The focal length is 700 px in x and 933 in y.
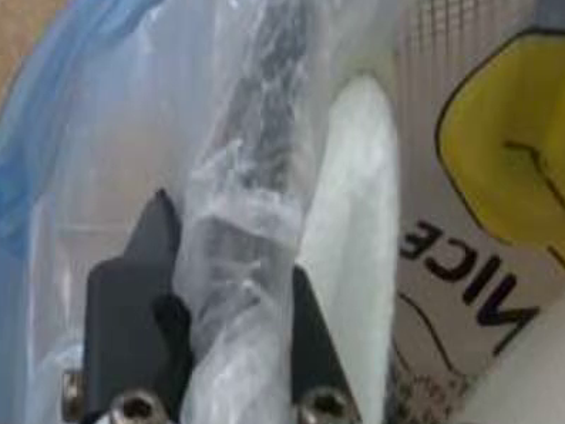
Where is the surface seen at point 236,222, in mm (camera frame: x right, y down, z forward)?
(-7, 1, 114)

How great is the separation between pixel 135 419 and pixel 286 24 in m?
0.058

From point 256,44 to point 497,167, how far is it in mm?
104

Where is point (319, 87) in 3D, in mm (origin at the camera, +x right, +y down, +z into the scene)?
(6, -16, 125)

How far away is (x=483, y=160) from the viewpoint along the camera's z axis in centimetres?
20.6

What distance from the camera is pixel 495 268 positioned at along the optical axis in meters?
0.224

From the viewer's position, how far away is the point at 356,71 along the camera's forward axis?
0.537ft

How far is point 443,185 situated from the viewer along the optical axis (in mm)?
208

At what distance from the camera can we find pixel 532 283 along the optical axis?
22.6 cm

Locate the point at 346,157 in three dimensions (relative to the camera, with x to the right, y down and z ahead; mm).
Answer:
(13, -9, 157)

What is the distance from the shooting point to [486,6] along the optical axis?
182 millimetres

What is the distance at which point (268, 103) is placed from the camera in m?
0.121

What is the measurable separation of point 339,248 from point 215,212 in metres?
0.043

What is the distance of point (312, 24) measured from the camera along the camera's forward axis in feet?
0.416

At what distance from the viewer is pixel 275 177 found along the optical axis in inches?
4.64
